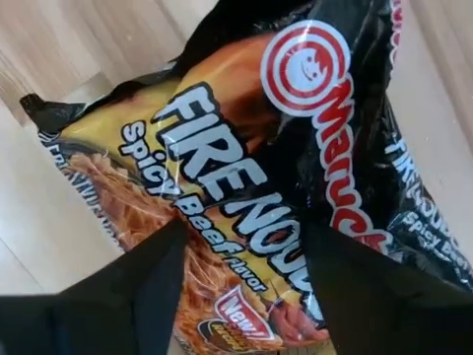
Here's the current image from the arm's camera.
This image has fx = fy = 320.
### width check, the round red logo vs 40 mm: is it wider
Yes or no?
no

